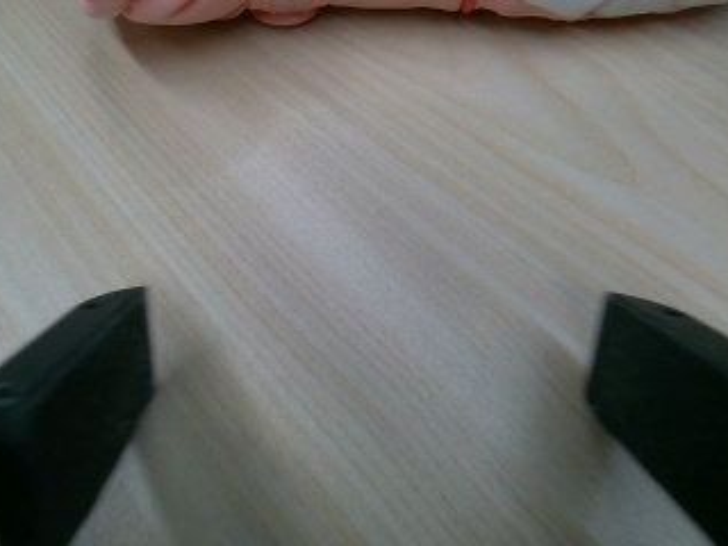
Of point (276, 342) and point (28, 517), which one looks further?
point (276, 342)

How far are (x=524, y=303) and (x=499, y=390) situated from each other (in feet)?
0.07

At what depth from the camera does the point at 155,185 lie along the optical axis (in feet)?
0.39

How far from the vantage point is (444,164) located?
12.6cm

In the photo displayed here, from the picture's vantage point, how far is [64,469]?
0.195 feet

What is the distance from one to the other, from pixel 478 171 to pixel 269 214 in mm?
53

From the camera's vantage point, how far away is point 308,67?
0.453ft

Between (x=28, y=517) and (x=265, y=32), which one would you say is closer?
(x=28, y=517)

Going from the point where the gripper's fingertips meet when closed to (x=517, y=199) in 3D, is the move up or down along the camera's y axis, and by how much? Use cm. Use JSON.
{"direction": "up", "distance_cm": 2.4}

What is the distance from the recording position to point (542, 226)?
120 mm

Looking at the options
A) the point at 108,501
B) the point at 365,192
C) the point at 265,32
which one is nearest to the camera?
the point at 108,501

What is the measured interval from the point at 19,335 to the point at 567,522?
0.376 feet

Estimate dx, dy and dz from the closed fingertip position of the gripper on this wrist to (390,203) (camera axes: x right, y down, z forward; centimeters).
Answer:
(0.7, -2.3, 0.7)

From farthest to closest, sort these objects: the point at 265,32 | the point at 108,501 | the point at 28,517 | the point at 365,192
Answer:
the point at 265,32 > the point at 365,192 > the point at 108,501 > the point at 28,517

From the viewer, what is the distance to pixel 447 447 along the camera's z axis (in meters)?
0.10

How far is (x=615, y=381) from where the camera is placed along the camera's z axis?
0.08 m

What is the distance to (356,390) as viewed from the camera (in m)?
0.10

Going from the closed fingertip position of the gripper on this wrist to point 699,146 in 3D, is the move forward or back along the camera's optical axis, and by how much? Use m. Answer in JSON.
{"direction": "forward", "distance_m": 0.022}

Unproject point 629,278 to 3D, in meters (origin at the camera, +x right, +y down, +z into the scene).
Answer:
(0.059, 0.001, 0.116)

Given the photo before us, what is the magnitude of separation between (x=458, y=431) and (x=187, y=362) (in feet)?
0.18

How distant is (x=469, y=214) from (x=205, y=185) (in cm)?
6.4

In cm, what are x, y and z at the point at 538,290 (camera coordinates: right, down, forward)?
(3.8, 0.4, 11.3)

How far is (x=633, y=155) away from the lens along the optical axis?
0.433 ft

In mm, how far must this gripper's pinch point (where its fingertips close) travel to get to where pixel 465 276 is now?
24

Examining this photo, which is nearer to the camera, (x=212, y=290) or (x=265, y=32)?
(x=212, y=290)

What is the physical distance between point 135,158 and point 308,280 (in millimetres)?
56

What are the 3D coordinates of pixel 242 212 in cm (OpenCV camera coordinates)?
(-2.9, -1.4, 11.6)
